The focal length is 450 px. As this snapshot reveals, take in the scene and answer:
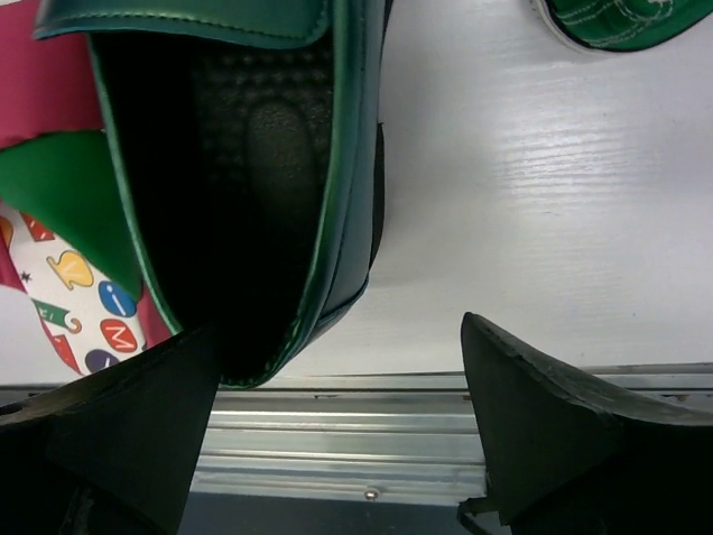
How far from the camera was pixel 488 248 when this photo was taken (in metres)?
0.224

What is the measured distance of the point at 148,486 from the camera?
0.095 m

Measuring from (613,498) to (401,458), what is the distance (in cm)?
25.9

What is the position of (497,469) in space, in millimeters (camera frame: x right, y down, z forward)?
(37, 53, 115)

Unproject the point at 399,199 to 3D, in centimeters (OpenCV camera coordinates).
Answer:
(2.1, -3.4, 21.8)

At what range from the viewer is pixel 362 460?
1.016 ft

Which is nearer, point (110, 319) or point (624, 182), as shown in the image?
point (624, 182)

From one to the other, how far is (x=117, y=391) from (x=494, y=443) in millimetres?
91

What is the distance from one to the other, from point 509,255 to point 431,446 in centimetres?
14.7

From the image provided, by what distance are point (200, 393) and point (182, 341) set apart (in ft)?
0.059

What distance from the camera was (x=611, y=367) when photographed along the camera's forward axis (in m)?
0.246

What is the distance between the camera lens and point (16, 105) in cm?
14.7

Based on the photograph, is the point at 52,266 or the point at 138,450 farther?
the point at 52,266

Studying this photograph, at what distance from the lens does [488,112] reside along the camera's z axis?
19.5 centimetres

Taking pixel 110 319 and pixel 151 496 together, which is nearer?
pixel 151 496

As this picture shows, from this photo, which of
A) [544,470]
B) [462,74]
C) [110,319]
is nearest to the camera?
[544,470]

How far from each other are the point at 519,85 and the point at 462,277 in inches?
3.76

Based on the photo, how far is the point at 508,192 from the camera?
209mm

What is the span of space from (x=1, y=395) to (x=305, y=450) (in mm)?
238

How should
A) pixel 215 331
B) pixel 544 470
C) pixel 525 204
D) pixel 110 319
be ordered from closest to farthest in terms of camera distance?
pixel 544 470 < pixel 215 331 < pixel 525 204 < pixel 110 319

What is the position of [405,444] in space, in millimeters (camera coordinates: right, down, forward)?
(33, 119, 296)

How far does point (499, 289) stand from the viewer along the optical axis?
9.20 inches

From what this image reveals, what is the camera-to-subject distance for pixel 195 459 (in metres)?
0.122
